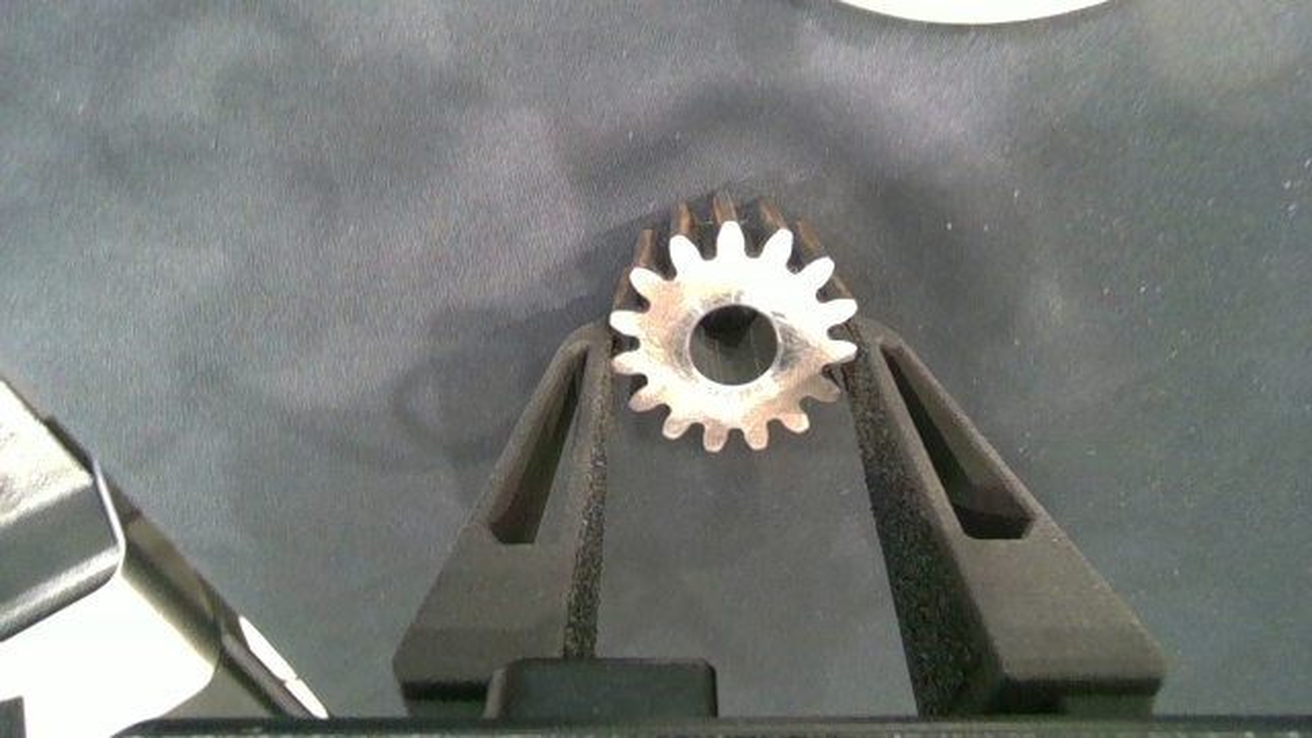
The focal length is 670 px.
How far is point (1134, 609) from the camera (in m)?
0.17
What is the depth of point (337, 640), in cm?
17.9
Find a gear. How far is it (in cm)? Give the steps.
Position in the image: (734, 279)
Opposite edges: (632, 336), (829, 336)
Apparent size = 829 - 632 = 197 px
True size ≈ 3.3 cm
Distance from the camera = focal length * true size / apparent size = 670 * 3.3 / 197 = 11.2 cm
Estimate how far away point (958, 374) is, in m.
0.14
